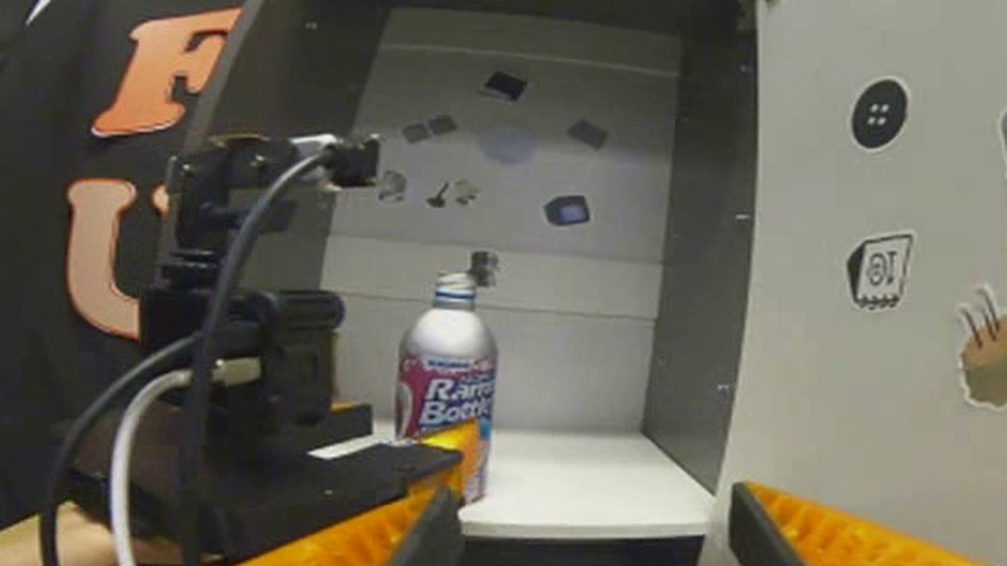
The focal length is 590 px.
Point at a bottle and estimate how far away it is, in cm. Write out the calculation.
Location: (447, 342)
Edges: (398, 381), (492, 390)
Span in the image = √((492 - 398)² + (390 - 381)²) = 94 px
Actual span ≈ 7.0 cm
Depth = focal length · actual span / span in the image = 590 · 7.0 / 94 = 43.9 cm
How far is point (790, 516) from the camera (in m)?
0.126
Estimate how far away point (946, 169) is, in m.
0.203
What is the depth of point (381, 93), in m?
0.704
